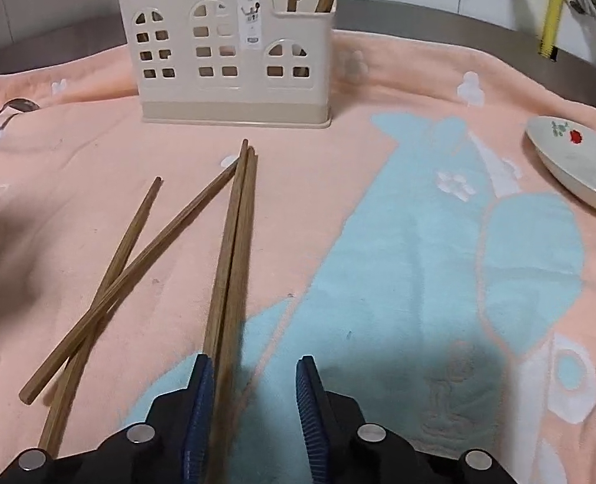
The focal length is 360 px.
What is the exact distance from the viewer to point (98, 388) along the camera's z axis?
5.19 inches

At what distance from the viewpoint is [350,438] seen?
76 mm

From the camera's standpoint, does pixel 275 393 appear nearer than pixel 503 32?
Yes

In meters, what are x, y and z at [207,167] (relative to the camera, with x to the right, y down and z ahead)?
(-0.068, -0.057, 0.266)

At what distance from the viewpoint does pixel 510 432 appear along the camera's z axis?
0.12 meters

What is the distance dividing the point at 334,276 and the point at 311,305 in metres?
0.02

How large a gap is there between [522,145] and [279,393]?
0.36m

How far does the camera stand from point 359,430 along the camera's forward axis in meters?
0.08

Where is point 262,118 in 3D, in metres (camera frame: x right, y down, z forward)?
(-0.030, -0.113, 0.319)

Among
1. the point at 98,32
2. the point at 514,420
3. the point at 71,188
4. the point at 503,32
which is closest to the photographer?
the point at 514,420

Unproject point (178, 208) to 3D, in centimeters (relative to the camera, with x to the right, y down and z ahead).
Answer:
(-7.7, -2.3, 22.7)

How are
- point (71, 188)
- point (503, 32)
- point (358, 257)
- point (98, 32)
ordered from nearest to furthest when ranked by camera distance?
point (358, 257), point (71, 188), point (503, 32), point (98, 32)

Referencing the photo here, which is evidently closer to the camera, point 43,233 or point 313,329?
point 313,329

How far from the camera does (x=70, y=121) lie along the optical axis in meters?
0.35

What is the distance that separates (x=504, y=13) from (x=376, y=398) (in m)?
0.46

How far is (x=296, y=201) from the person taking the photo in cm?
23.4

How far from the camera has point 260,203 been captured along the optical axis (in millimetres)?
231

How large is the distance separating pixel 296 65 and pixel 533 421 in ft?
0.97

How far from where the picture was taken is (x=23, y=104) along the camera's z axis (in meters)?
0.36

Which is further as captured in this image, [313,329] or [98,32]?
[98,32]

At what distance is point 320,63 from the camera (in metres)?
0.28

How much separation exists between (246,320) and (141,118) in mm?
284

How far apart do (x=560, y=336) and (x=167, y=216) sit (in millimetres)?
246
